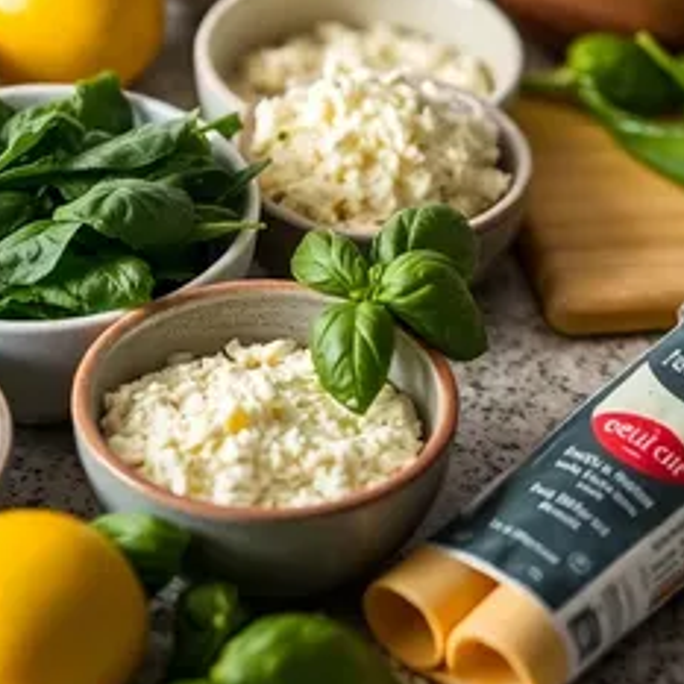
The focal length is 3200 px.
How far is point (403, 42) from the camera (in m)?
1.174
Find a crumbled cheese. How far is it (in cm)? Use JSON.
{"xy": [256, 430], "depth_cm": 94.9}
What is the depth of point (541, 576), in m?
0.912
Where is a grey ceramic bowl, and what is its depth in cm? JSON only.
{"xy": [262, 529], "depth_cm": 91.5}
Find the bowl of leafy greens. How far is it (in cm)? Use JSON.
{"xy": [36, 218], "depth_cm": 101.1}
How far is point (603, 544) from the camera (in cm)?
92.2
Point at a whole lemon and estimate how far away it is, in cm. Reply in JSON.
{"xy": [22, 632], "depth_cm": 87.6}
